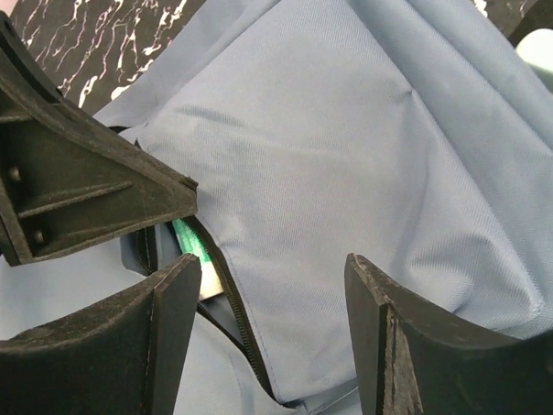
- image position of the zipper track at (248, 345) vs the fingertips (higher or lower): lower
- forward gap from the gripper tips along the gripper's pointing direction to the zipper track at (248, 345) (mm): 7
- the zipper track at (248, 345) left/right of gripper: left
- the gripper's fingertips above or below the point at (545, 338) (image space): above
